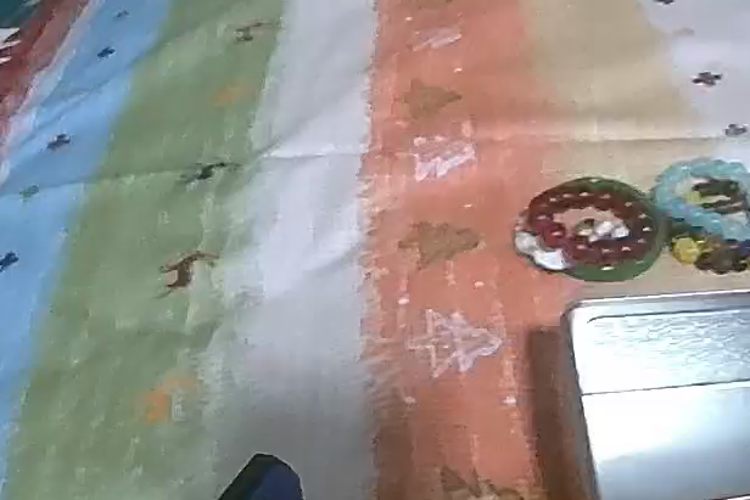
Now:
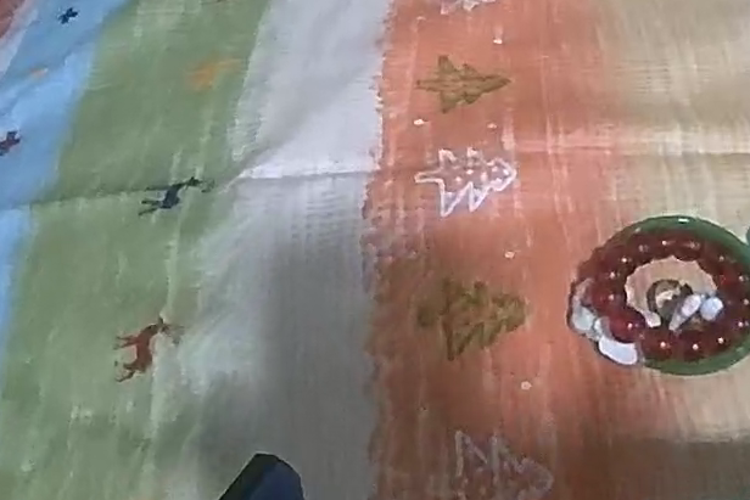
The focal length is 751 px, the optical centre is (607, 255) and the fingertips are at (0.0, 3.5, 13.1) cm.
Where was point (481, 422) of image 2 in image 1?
[446, 304]
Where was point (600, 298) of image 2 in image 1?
[536, 229]
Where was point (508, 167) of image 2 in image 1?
[466, 147]
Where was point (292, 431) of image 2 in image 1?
[301, 320]
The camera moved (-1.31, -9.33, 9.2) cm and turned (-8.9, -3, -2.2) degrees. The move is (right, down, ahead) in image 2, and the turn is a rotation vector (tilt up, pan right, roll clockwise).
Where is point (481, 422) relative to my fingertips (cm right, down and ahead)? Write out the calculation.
In image 1: (446, 304)
Lens distortion: small
Without the rotation = (446, 304) rotated by (8.9, 3, 2.2) degrees = (487, 182)
Shift in y = 182 - 422 = -240 px
Pixels from centre = 182 - 255 = -73 px
Depth = (focal length * move down - pixels from centre * move ahead) / shift = (751 * (-9.33) - (-73) * 9.2) / (-240) = (-7006.83 - (-671.6)) / (-240) = -6335.23 / (-240) = 26.4 cm
Right of the camera = (x - centre x) * depth / focal length = (481 - 607) * 26.4 / 751 = -4.4 cm
Down from the camera = (y - centre y) * depth / focal length = (422 - 255) * 26.4 / 751 = 5.9 cm
Offset = (right, down, depth) - fingertips = (-4.4, 5.9, 26.4) - (0.0, 3.5, 13.1) = (-4.4, 2.4, 13.3) cm
If I closed now, would that point be between the fingertips? no
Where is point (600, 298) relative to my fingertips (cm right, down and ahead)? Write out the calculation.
In image 1: (536, 229)
Lens distortion: small
Without the rotation = (536, 229) rotated by (8.9, 3, 2.2) degrees = (578, 109)
Shift in y = 109 - 298 = -189 px
Pixels from centre = 109 - 255 = -146 px
Depth = (focal length * move down - pixels from centre * move ahead) / shift = (751 * (-9.33) - (-146) * 9.2) / (-189) = (-7006.83 - (-1343.2)) / (-189) = -5663.63 / (-189) = 30.0 cm
Right of the camera = (x - centre x) * depth / focal length = (600 - 607) * 30.0 / 751 = -0.3 cm
Down from the camera = (y - centre y) * depth / focal length = (298 - 255) * 30.0 / 751 = 1.7 cm
Offset = (right, down, depth) - fingertips = (-0.3, 1.7, 30.0) - (0.0, 3.5, 13.1) = (-0.3, -1.8, 16.9) cm
If I closed now, would that point be between the fingertips? no
